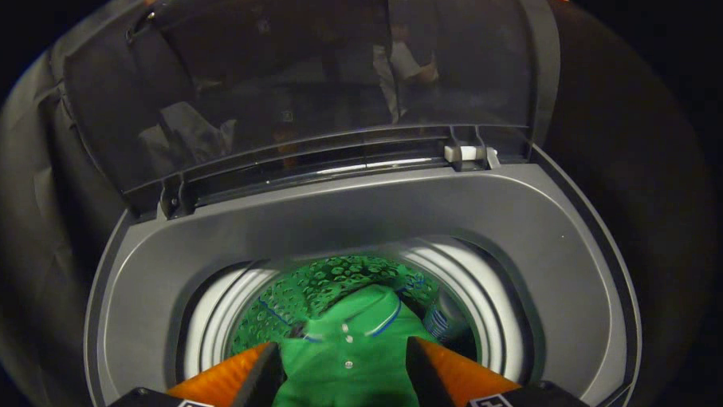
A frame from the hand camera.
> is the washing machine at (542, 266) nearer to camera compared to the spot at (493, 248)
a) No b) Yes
b)
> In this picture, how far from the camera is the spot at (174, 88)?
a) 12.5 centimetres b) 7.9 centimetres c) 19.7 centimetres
a)
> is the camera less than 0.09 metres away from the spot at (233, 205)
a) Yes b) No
b)
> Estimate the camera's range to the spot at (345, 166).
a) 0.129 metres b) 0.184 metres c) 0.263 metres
b)
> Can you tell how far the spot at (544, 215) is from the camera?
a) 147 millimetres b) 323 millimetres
a)
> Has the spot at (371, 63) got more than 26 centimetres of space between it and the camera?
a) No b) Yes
a)
